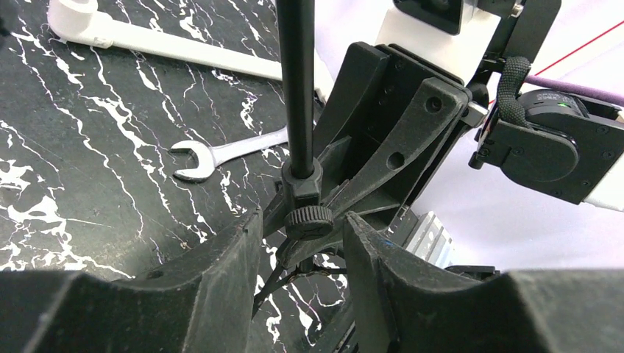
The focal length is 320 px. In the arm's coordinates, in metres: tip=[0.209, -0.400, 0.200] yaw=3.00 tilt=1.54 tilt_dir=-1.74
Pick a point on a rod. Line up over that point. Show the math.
Rod: pixel (302, 51)
Spot straight below the gripper: (301, 217)
Gap right in the image ~ -0.047 m
Gap up in the image ~ 0.013 m
Image right, in the arm's axes = (cos(yaw), sin(yaw)) = (cos(3.00), sin(3.00)) = (-0.990, 0.141)
Image up, in the arm's axes = (-sin(yaw), cos(yaw)) = (-0.141, -0.990)
Move = gap right * image right + gap up * image up = -0.047 * (-0.990, 0.141) + 0.013 * (-0.141, -0.990) = (0.045, -0.019) m
Target = tip + move = (0.209, -0.400) + (0.045, -0.019) = (0.254, -0.419) m
Distance to move = sqrt(0.045**2 + (-0.019)**2) = 0.049 m
Lined up to begin with (within 0.02 m)? 0.049 >= 0.02, so no
